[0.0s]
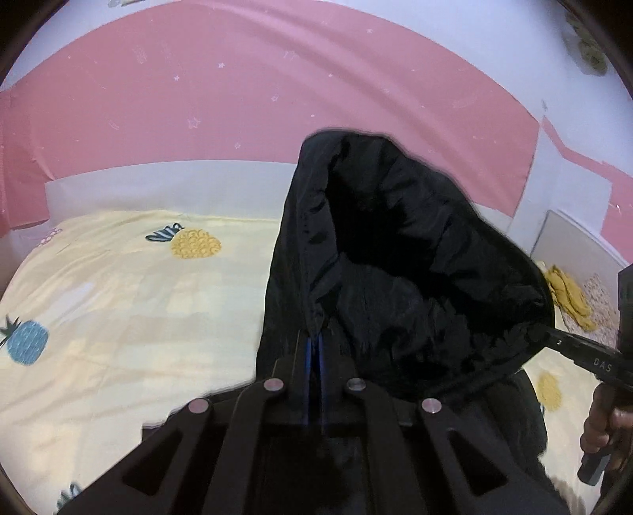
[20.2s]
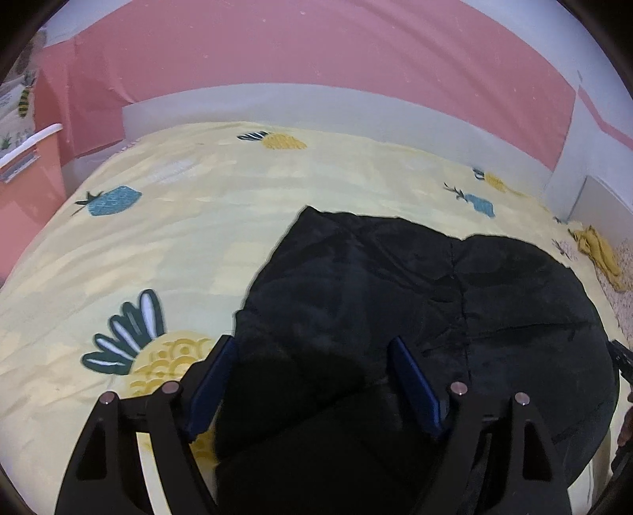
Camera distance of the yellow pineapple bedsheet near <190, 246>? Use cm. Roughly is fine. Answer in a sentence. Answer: It's roughly 26cm from the lens.
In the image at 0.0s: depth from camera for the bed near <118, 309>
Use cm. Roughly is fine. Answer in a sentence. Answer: It's 30cm away.
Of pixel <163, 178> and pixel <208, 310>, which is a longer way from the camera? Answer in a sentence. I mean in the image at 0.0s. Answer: Pixel <163, 178> is more distant.
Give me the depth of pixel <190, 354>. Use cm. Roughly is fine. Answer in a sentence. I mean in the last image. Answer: That's 17cm.
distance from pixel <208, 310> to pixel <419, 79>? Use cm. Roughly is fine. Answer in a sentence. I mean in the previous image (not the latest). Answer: My estimate is 74cm.
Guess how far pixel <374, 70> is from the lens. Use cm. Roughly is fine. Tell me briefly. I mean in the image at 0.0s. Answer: Roughly 44cm from the viewpoint.
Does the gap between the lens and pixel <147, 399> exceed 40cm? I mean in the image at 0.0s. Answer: No.
